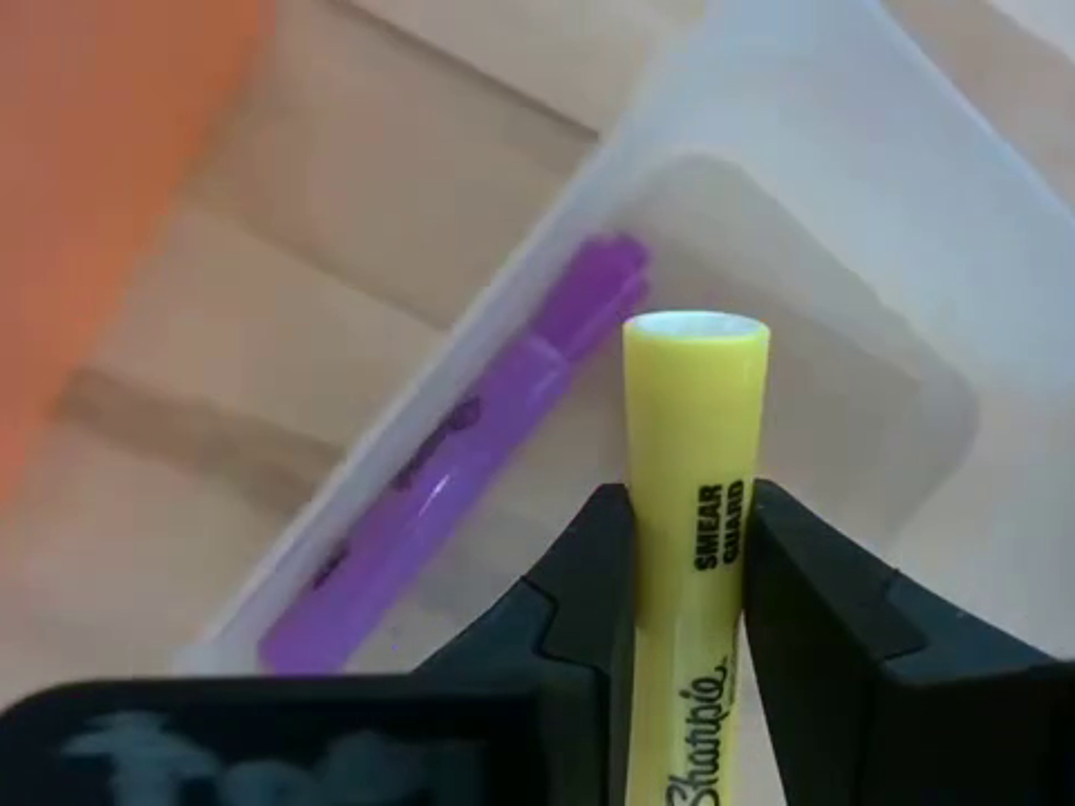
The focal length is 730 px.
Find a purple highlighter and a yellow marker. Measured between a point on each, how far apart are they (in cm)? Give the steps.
Purple highlighter: at (402, 529), depth ≈ 15.7 cm
Yellow marker: at (695, 350), depth ≈ 8.3 cm
Gap across the image ≈ 6.6 cm
Depth gap = 15.7 − 8.3 = 7.4 cm
Distance = √(gap across the image² + depth gap²) = √(6.6² + 7.4²) = 9.9 cm
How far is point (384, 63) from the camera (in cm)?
16.0
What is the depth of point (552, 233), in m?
0.17
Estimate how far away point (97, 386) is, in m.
0.16
